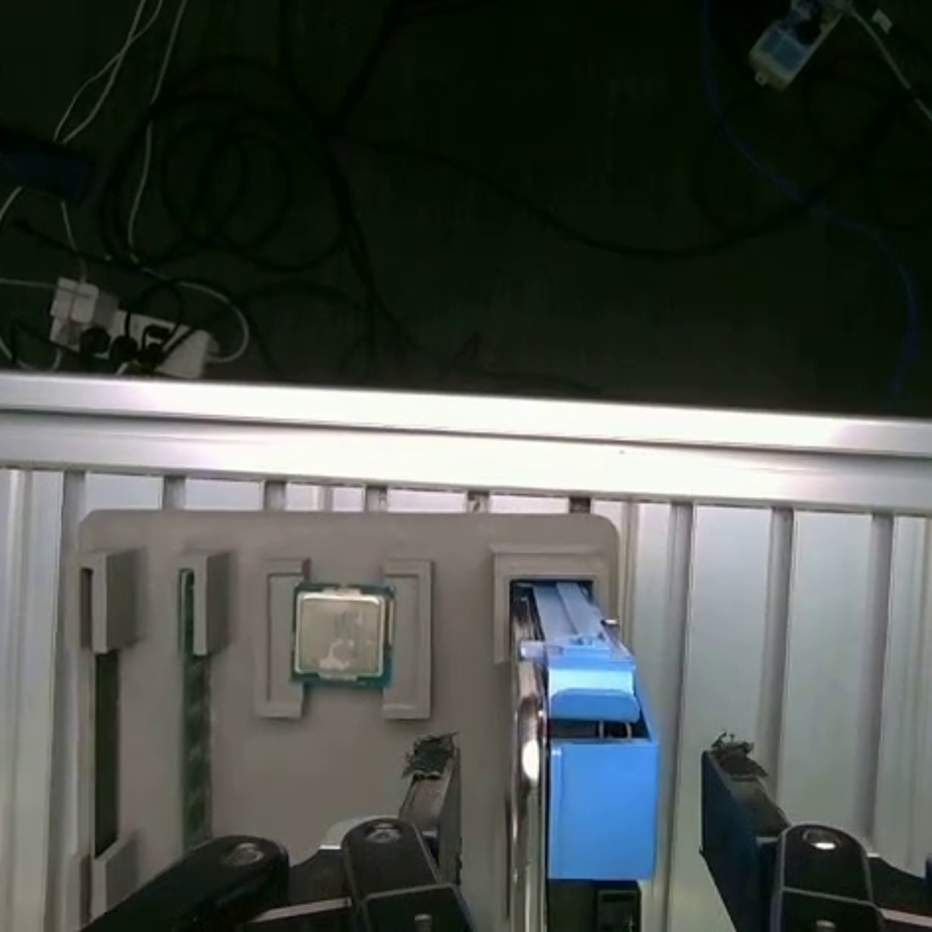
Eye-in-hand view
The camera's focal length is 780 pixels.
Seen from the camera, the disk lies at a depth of 14.4 cm.
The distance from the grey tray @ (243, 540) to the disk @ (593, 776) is 18.9 cm.
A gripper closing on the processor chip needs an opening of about 3.6 cm.
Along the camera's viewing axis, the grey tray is 29.2 cm out.
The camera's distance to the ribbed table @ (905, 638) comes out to 30.2 cm.
